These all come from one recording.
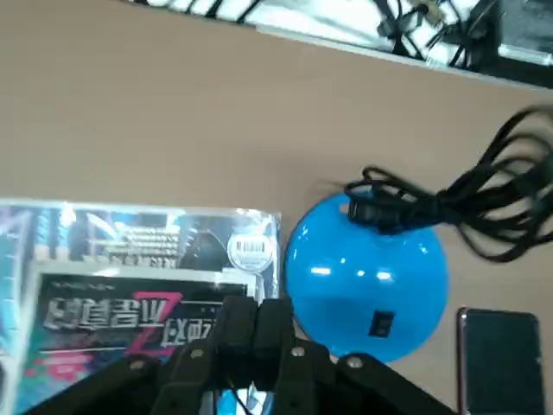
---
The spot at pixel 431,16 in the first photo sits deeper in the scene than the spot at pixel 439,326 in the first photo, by 58 millimeters.
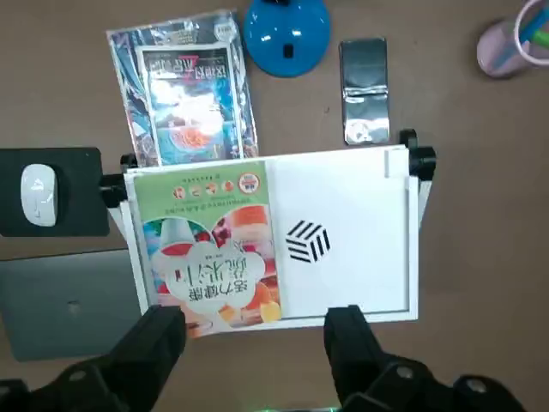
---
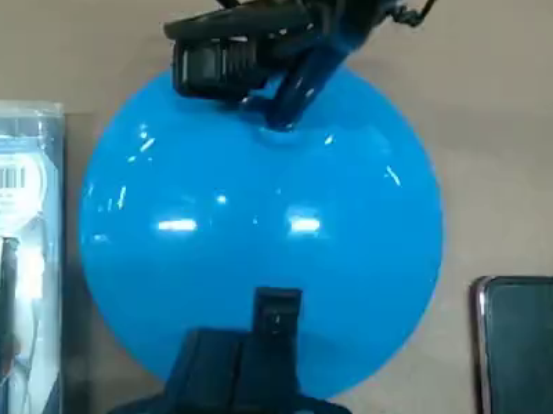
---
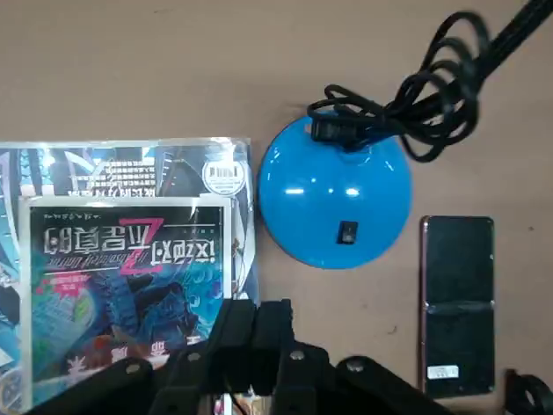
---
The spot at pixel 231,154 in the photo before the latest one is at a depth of 200 millimeters.
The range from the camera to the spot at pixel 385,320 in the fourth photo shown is 309 millimeters.
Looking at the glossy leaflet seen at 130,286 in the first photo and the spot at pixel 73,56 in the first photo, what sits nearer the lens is the glossy leaflet seen at 130,286 in the first photo.
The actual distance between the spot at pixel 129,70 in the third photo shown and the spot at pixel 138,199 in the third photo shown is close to 56 millimeters.
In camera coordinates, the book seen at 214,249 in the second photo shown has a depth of 477 millimeters.
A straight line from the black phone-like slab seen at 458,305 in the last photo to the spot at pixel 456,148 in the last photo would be 150 millimeters long.
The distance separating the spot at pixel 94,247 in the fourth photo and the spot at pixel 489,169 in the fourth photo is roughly 354 millimeters.
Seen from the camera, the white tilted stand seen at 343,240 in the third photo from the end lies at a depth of 484 millimeters.
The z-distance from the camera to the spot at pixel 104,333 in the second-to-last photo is 194 millimeters.
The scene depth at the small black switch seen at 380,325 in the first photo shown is 237 millimeters.
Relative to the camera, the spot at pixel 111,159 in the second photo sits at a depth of 582 millimeters.
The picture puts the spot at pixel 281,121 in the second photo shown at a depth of 563 millimeters.
